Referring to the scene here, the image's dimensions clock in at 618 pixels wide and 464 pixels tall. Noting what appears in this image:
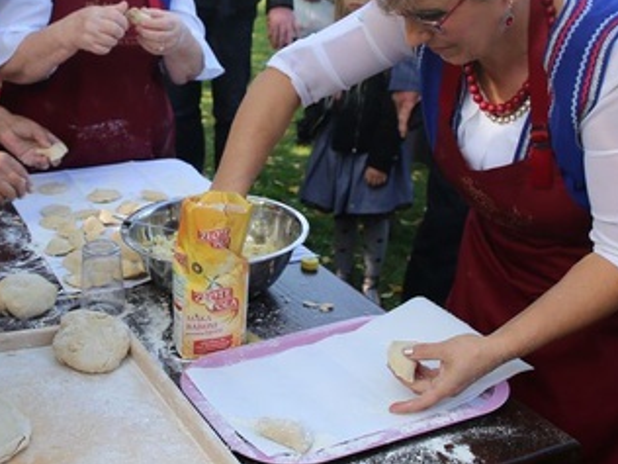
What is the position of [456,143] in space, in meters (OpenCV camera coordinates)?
(0.35, -0.21, 2.18)

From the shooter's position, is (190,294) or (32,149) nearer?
(190,294)

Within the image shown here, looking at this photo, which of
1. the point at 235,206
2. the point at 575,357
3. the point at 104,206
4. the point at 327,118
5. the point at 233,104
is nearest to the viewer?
the point at 235,206

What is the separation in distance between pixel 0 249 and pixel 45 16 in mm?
1023

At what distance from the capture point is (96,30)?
2662 mm

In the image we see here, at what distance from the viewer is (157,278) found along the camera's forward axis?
211cm

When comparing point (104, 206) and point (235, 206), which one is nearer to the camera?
point (235, 206)

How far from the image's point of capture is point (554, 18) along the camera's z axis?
1.90m

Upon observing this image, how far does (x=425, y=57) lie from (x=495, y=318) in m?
0.68

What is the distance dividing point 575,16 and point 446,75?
37cm

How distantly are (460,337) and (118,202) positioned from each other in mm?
1291

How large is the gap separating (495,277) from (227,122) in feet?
11.5

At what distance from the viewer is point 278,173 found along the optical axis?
6.51 metres

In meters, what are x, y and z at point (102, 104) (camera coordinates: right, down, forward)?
(-0.74, -0.45, 3.06)

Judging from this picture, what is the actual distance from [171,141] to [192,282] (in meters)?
1.68

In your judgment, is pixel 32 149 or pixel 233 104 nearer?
pixel 32 149

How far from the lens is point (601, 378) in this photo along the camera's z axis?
2.16 m

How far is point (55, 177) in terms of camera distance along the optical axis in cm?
292

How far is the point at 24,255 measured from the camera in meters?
2.27

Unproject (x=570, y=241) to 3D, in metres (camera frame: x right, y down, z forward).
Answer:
(0.59, 0.02, 2.14)

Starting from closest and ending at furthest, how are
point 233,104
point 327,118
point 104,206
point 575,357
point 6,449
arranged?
point 6,449
point 575,357
point 104,206
point 327,118
point 233,104

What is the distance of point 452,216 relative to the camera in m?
3.59

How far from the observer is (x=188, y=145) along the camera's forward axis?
526 centimetres
